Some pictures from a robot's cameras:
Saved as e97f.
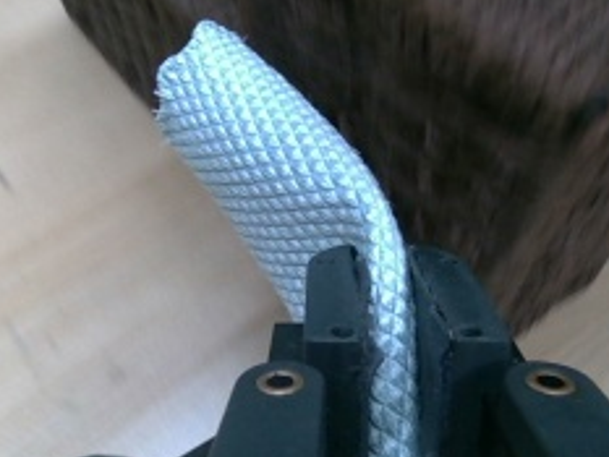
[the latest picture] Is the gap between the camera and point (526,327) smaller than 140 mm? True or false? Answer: false
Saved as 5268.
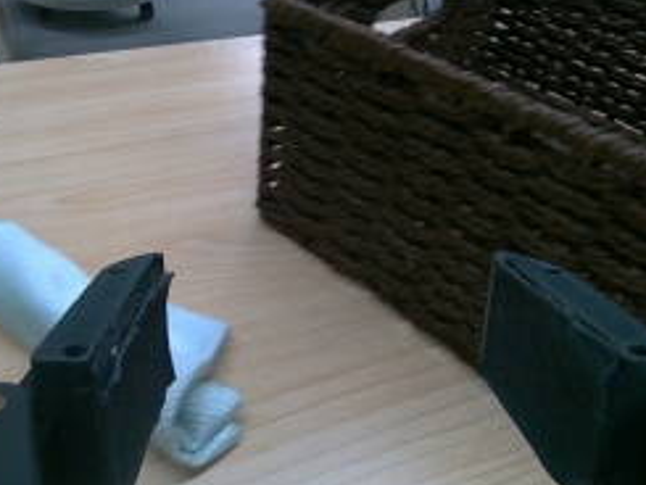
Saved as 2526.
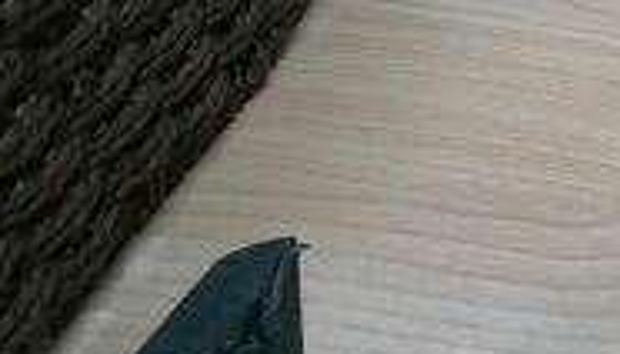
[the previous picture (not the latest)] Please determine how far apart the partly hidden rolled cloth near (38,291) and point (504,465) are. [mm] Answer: 199 mm
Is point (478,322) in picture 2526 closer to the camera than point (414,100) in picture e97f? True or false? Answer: false
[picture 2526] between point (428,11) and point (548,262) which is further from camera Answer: point (428,11)
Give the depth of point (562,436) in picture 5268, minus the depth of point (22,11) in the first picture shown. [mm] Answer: -207 mm
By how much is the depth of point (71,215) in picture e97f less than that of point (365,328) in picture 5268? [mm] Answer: 54 mm
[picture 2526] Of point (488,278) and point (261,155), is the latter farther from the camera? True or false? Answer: true
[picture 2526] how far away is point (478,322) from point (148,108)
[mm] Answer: 99 mm
